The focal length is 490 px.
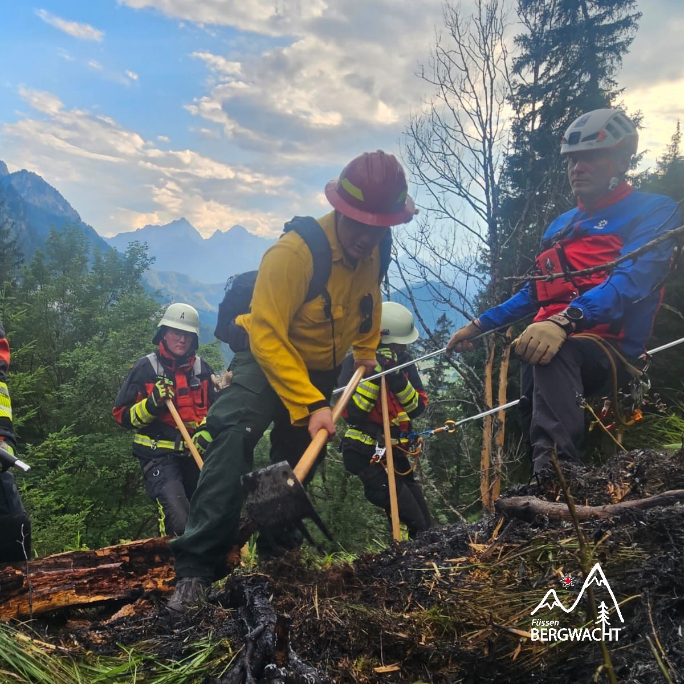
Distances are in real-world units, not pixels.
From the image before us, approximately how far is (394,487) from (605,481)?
3.11 m

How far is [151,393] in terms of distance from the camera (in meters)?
5.38

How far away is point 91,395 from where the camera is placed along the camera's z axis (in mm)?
15008

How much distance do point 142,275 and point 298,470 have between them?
27.0 meters

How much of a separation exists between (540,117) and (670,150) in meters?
3.86

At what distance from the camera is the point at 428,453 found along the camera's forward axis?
44.4ft

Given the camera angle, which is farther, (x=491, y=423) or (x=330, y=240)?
(x=491, y=423)

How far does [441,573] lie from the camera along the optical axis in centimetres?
171

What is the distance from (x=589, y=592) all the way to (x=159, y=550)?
297 cm

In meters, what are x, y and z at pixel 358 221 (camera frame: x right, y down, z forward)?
(0.09, -0.66, 2.68)

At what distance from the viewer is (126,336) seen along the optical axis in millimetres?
15273

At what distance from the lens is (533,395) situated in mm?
2793

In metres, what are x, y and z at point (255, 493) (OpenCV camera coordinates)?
(-0.38, 0.66, 2.13)

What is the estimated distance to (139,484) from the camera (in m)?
13.9

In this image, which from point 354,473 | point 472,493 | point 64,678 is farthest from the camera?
point 472,493

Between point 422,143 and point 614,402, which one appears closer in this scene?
point 614,402

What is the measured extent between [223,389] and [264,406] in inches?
12.5

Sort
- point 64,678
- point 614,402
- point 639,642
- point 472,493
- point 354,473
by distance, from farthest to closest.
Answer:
point 472,493
point 354,473
point 614,402
point 64,678
point 639,642

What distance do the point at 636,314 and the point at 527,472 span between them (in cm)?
877

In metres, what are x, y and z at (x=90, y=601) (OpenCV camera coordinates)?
(-1.49, 1.54, 2.89)

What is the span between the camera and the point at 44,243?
113 ft

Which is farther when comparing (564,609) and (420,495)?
(420,495)

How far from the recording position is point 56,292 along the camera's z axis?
21.0 meters
